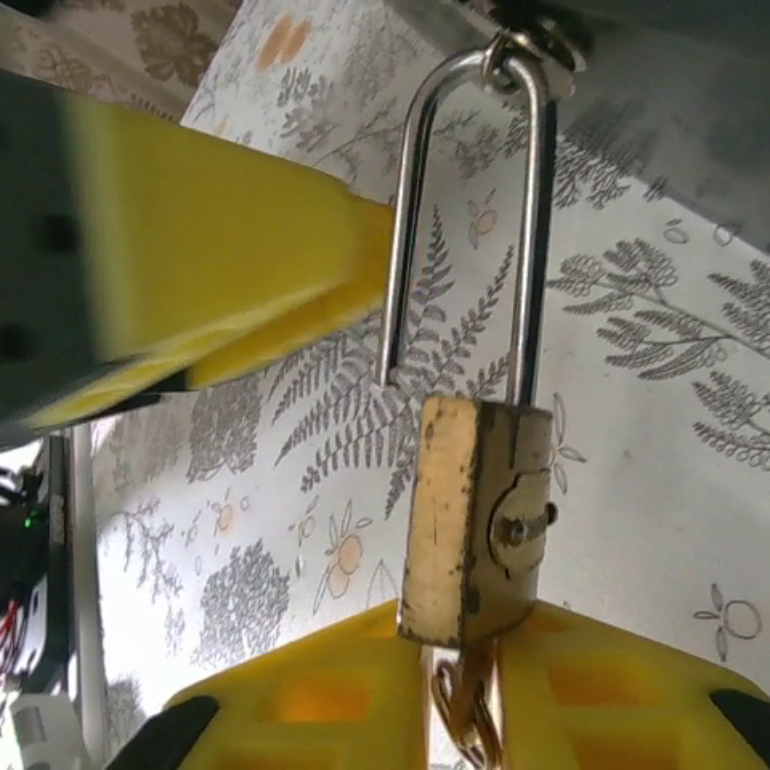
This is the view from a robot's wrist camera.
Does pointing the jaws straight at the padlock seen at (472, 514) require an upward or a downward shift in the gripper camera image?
up
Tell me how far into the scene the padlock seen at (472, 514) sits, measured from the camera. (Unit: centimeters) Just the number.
6.8
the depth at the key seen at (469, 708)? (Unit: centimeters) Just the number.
7.9
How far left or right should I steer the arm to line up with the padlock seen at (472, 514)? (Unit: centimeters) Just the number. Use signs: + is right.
0.1
